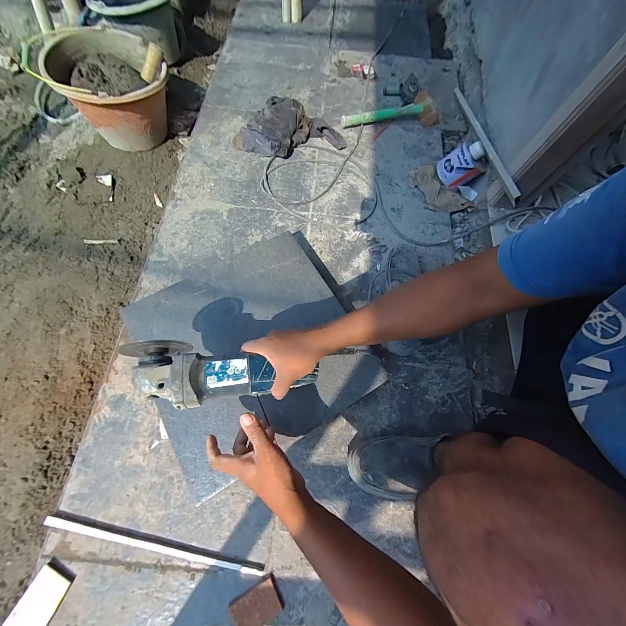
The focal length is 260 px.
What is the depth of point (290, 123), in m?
0.779
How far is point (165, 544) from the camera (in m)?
0.465
